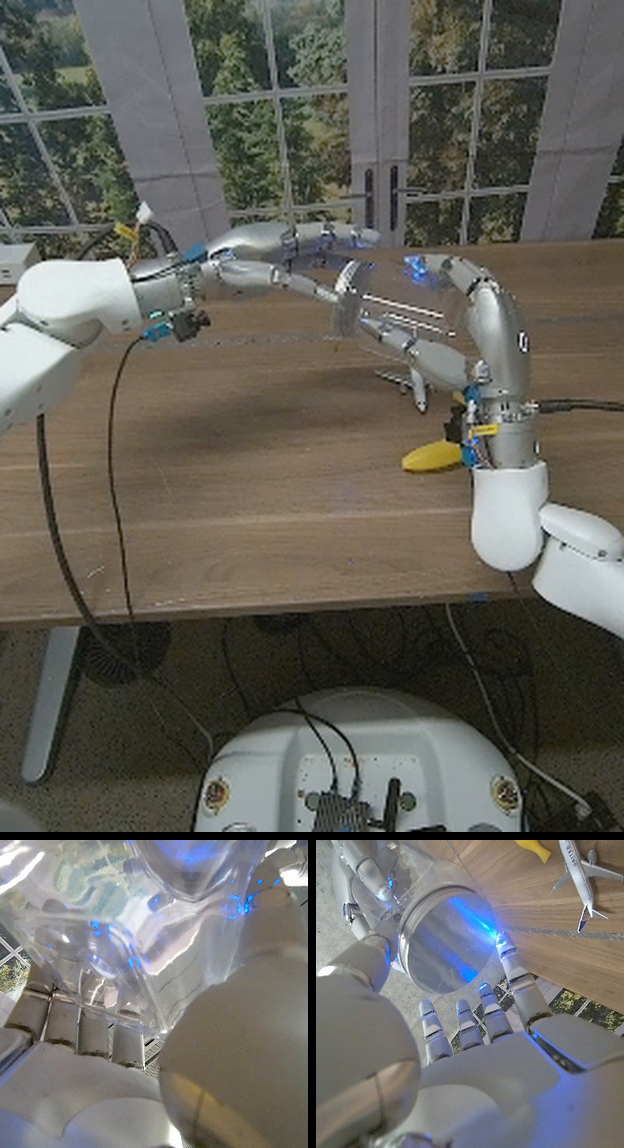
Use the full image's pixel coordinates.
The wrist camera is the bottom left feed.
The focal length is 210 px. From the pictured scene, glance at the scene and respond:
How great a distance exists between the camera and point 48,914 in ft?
0.347

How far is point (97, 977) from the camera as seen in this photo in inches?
4.63

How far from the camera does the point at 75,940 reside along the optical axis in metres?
0.111

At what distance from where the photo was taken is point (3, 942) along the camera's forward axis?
1.767ft

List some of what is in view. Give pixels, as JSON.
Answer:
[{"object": "clear jar", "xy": [133, 914]}]

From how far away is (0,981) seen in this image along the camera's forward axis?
1.942 feet

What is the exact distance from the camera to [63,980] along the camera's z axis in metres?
0.112

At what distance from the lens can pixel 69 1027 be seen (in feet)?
0.324
